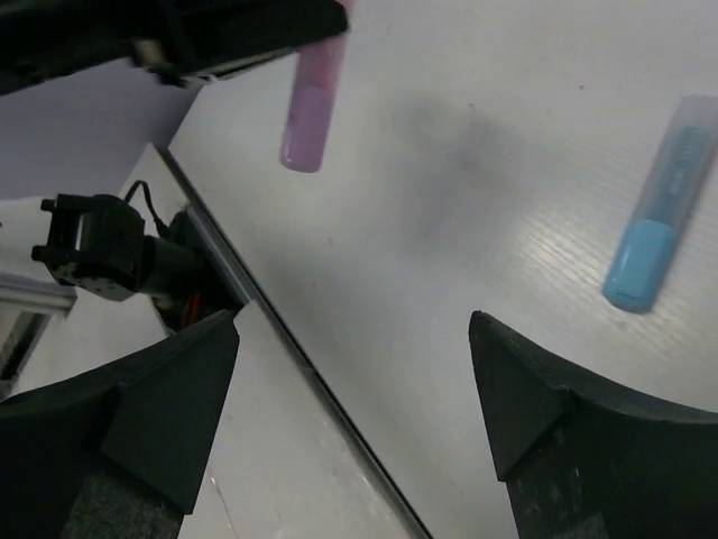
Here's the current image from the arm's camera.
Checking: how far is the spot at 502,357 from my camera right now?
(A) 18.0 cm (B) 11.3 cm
B

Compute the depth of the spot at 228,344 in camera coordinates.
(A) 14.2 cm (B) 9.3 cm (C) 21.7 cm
A

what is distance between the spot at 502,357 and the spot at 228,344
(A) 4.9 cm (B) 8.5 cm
B

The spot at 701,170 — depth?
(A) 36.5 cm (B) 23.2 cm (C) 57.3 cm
B

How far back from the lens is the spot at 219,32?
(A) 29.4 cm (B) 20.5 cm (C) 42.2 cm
B

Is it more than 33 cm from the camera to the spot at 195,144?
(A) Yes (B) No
A

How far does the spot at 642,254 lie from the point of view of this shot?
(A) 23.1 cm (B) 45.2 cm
A

